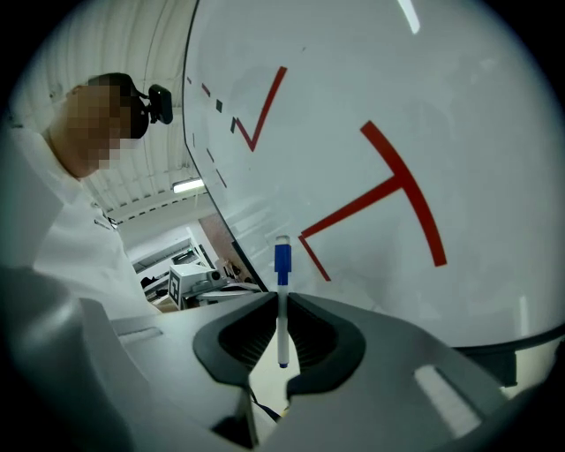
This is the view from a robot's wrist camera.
Distance of the spot at pixel (376, 183) relative to the blue cap at (283, 260), in cm? Tell me briefly. Roughly 9.9 centimeters in a straight line.
How far does the spot at pixel (305, 297) lie from the point of view of this shot, in cm? Tell me briefly. The camera is 9.6 centimeters from the spot at pixel (305, 297).
what is distance of the blue cap at (283, 260) to the camera
Measure in cm. Tell me briefly. Depth: 11.5 centimeters.
Is the spot at pixel (376, 183) less than 3.7 centimeters away from where the picture was taken? True or false? false
i need the depth for the spot at pixel (192, 167)
Measure in cm. Tell me briefly. The depth is 189.6 centimeters.
The spot at pixel (200, 310) is how far from the camera, in cm? Tell me briefly. That's 6.3 centimeters.
Camera distance of the spot at pixel (364, 265), in cm? Tell me briefly. Roughly 12.7 centimeters from the viewpoint.
